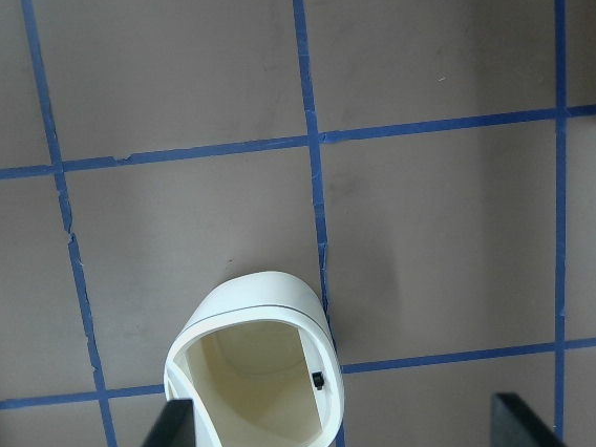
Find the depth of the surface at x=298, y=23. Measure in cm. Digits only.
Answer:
43.3
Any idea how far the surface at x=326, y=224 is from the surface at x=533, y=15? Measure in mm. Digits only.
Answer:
266
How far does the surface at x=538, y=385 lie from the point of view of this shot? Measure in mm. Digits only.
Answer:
503
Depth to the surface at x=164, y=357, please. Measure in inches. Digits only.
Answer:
19.5
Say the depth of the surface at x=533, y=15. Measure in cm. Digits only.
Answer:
43.2
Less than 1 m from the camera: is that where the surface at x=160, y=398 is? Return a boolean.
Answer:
true
